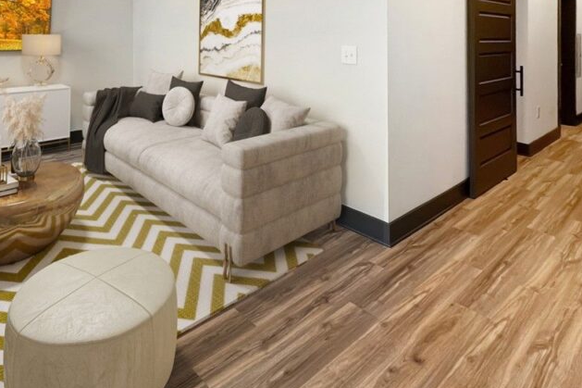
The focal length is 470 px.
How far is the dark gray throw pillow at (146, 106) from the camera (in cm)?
446.5
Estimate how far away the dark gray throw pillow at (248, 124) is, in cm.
325.8
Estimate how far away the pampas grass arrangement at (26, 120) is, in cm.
285.2
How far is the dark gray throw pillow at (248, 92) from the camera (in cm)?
367.4
